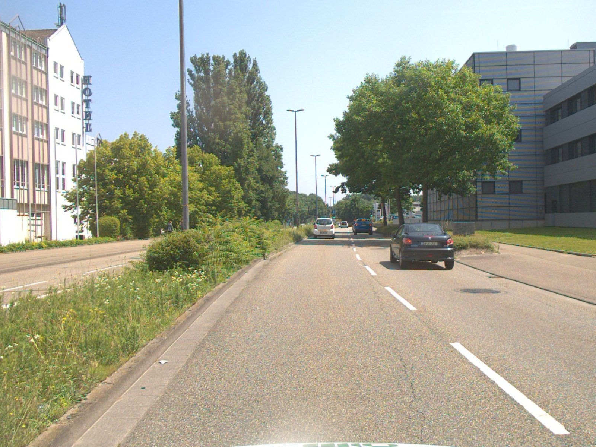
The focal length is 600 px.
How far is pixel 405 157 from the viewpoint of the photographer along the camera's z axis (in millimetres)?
35434

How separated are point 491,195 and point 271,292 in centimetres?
4522

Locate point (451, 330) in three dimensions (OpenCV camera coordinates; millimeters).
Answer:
(2138, 1426, 8316)

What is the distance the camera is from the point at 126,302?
25.7 feet

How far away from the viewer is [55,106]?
5631 cm

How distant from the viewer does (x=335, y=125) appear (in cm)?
4034

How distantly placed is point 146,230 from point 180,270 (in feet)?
143

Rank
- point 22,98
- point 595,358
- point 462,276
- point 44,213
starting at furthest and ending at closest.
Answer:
point 44,213 → point 22,98 → point 462,276 → point 595,358

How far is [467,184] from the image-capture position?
50737 mm

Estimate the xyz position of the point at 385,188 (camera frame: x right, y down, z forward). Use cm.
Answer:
(731, -276, 5002)

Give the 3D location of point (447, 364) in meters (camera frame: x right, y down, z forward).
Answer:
(1.62, 1.46, 6.49)

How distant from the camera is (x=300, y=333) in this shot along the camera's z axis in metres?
8.25

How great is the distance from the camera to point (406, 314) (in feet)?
32.3

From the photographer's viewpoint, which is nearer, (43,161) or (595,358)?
(595,358)

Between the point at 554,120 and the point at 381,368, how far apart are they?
50.7m

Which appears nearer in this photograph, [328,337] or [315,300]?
[328,337]

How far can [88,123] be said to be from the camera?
6202 cm

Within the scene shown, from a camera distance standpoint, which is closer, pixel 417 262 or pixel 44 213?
pixel 417 262

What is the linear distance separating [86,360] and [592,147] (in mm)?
44929

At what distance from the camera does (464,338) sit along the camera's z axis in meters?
7.77

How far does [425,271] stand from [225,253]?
6.07 meters

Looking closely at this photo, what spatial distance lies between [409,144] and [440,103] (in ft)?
9.95

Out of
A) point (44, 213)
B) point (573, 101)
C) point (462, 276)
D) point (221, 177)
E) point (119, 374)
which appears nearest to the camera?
point (119, 374)
